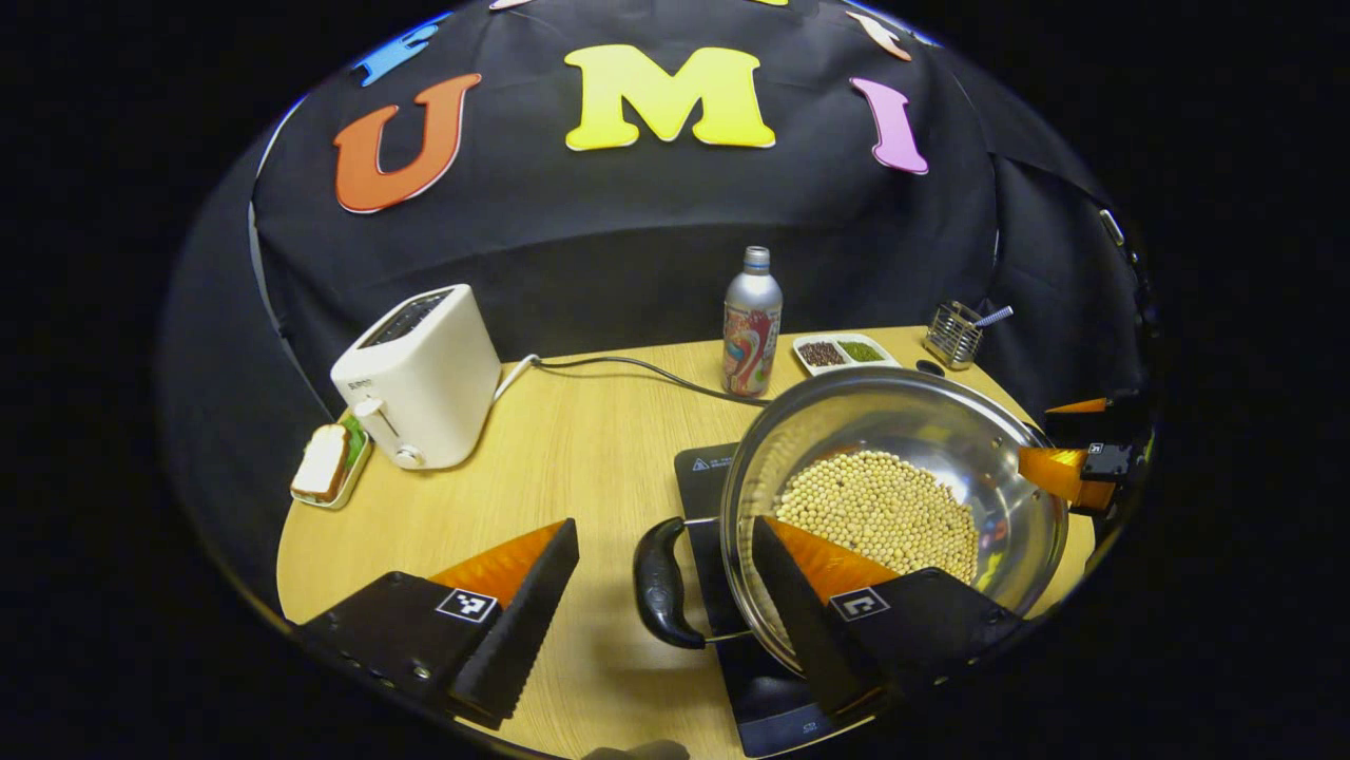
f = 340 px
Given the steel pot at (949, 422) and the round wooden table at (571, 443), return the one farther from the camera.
the round wooden table
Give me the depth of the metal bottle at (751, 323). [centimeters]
30.8 cm
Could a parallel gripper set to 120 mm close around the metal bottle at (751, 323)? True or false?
true
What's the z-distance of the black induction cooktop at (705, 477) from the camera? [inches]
9.4 in
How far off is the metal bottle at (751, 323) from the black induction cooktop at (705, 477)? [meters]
0.167 m
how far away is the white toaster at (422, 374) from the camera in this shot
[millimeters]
224 mm
